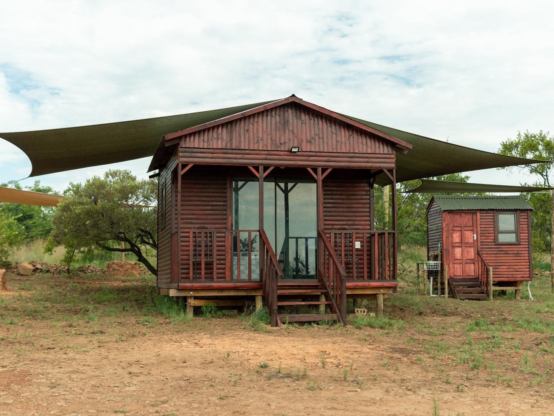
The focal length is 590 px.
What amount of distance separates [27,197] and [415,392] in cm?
1683

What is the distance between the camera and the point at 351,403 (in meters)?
5.32

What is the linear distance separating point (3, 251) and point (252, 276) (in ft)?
42.1

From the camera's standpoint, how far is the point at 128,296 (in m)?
14.8

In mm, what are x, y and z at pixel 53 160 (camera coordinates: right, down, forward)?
(-4196, -887, 11055)

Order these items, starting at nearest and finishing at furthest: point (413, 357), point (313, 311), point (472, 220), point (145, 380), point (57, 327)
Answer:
point (145, 380)
point (413, 357)
point (57, 327)
point (313, 311)
point (472, 220)

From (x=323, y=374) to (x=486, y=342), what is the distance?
11.0ft

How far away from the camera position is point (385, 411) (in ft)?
16.7

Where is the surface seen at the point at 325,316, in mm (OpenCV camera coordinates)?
(825, 1836, 10000)

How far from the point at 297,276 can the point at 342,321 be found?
80.7 inches

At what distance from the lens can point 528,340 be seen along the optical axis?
29.0ft

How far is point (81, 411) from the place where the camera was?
16.2 feet

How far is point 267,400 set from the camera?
5.42m

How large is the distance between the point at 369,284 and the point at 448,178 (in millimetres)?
20320

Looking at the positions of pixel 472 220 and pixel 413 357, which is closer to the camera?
pixel 413 357

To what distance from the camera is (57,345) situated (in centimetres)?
766

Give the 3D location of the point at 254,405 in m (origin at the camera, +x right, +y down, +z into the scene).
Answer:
(-0.20, 1.75, 5.23)

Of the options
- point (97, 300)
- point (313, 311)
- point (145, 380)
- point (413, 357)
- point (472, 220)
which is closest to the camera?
point (145, 380)

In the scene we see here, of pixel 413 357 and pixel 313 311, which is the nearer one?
pixel 413 357

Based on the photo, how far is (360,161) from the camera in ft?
37.0

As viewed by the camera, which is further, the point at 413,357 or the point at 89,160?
the point at 89,160

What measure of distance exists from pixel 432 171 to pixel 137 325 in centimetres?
823

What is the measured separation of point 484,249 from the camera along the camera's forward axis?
18547mm
